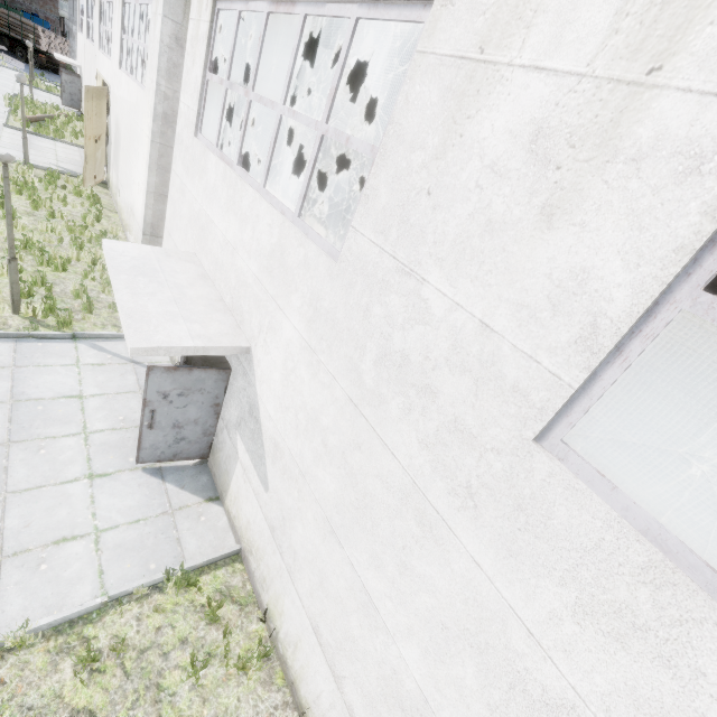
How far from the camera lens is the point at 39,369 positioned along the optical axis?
7188 mm

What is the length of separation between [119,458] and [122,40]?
15.6 meters

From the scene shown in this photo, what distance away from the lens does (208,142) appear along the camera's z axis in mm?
6488

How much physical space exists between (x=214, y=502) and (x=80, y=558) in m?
1.90

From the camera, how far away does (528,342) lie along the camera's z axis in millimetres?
2176

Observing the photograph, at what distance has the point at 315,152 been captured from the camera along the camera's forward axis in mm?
3939

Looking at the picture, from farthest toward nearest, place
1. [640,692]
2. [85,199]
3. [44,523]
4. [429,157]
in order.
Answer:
[85,199] → [44,523] → [429,157] → [640,692]

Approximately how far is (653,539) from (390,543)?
6.35ft

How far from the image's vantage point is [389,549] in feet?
10.3

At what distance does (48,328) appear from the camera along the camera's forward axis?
816cm

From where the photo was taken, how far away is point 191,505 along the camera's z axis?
6.10 m

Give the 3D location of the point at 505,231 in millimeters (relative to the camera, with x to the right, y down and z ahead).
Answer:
(929, -802, 2262)

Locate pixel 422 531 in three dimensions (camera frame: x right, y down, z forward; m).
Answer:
(0.51, 1.38, 2.85)

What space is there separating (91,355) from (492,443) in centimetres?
888

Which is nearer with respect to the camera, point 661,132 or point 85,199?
point 661,132

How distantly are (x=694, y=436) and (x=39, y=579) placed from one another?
19063mm

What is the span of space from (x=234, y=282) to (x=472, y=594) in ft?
16.5

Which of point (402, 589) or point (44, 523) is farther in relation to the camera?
point (44, 523)

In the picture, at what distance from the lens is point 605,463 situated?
11156mm

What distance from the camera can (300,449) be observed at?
424 cm

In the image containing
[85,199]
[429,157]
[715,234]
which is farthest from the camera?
[85,199]

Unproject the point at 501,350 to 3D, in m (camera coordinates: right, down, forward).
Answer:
(0.92, -0.05, 2.31)

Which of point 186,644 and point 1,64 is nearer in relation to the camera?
point 186,644
